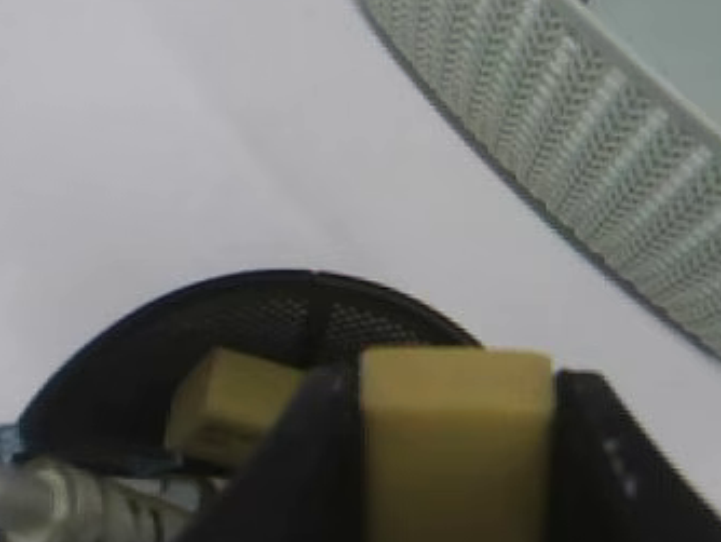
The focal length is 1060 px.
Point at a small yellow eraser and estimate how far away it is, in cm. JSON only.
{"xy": [456, 417], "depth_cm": 10.6}
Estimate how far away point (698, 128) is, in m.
0.200
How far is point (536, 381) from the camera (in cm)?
10.8
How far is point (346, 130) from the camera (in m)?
0.283
